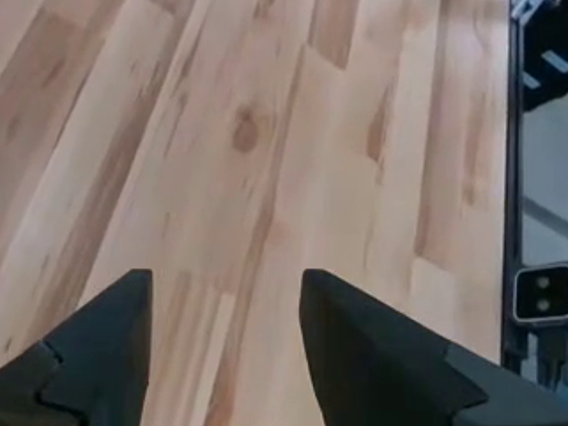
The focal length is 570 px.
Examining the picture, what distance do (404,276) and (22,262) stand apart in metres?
0.27

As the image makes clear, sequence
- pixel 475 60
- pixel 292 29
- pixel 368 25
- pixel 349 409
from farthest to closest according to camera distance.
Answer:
1. pixel 475 60
2. pixel 368 25
3. pixel 292 29
4. pixel 349 409

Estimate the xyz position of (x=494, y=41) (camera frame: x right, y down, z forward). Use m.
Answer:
(0.205, -0.171, 0.608)

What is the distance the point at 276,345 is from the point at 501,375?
0.29 metres

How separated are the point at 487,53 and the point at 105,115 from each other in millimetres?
413

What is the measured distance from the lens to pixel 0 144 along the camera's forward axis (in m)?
0.28

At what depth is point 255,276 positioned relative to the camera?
0.36m

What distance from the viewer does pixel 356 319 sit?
3.40 inches

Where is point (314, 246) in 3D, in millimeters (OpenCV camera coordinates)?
(18, 22, 391)

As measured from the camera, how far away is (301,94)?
0.43m

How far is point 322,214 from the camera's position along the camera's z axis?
405mm

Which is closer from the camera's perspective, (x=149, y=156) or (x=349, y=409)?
(x=349, y=409)

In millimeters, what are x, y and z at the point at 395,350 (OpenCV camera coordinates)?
(14, 17, 77)

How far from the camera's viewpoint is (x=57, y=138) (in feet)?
1.00

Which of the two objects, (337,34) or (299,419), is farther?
(337,34)

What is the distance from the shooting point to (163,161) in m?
0.34

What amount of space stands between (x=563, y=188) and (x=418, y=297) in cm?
221.9

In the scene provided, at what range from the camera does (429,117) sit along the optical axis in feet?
1.67

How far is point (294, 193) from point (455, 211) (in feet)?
0.53

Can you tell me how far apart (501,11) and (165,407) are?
54.2 cm

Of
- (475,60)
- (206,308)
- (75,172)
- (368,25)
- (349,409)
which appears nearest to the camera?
(349,409)

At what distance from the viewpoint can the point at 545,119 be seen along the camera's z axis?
8.282ft

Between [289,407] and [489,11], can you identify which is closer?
[289,407]
